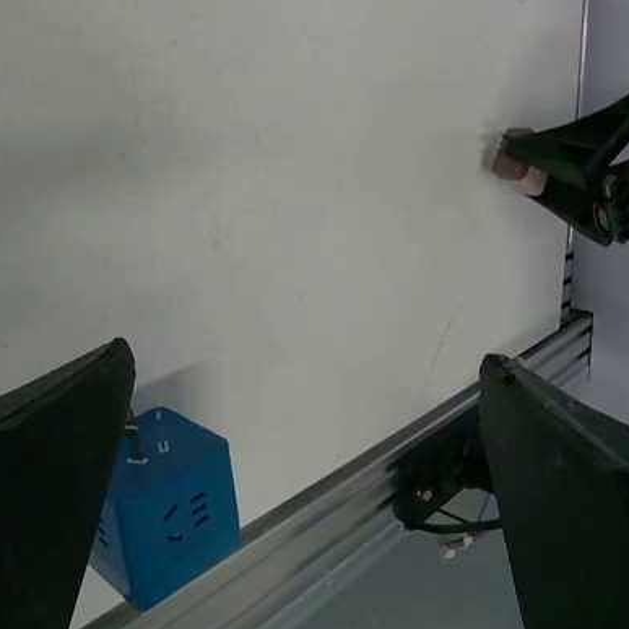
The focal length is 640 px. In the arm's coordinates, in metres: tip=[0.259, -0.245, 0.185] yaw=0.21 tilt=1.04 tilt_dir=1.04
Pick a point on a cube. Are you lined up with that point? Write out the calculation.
Cube: at (163, 503)
Where the gripper would land if lowered straight down: (2, 274)
Offset right in the picture ≈ 0.036 m
Offset up in the picture ≈ -0.097 m
Picture right, in the arm's axes = (cos(yaw), sin(yaw)) = (cos(0.21), sin(0.21)) = (0.978, 0.208)
Picture up, in the arm's axes = (-sin(yaw), cos(yaw)) = (-0.208, 0.978)
Move = offset right · picture right + offset up · picture up = 0.036 · (0.978, 0.208) + (-0.097) · (-0.208, 0.978) = (0.055, -0.087) m
Goal = tip + move = (0.259, -0.245) + (0.055, -0.087) = (0.314, -0.332) m
Length of the move = √(0.055² + (-0.087)²) = 0.103 m
Lined up (within 0.02 m)? 0.103 ≥ 0.02, so no
